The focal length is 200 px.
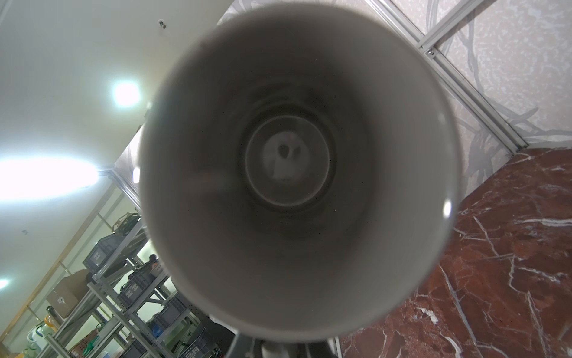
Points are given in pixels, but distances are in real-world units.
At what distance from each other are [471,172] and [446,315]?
45.5cm

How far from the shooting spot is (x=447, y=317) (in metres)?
0.41

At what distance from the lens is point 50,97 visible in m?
1.58

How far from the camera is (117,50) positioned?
65.51 inches

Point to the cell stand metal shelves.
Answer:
(120,300)

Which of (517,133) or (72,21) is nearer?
(517,133)

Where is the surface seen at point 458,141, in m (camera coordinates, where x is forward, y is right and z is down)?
(0.054, 0.044, -0.009)

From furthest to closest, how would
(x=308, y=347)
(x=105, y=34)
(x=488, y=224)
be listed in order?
(x=105, y=34), (x=488, y=224), (x=308, y=347)

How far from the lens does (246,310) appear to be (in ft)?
0.18

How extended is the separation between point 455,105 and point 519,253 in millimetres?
435

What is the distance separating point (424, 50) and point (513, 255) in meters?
0.53

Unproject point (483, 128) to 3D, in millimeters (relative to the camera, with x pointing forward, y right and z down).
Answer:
(654, 603, -145)

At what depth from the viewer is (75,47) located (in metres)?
1.50

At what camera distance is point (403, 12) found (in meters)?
0.62

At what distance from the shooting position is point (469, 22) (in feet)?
1.66

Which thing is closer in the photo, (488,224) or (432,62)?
(488,224)

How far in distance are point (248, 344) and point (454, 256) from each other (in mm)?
619

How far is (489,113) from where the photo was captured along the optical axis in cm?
62.6
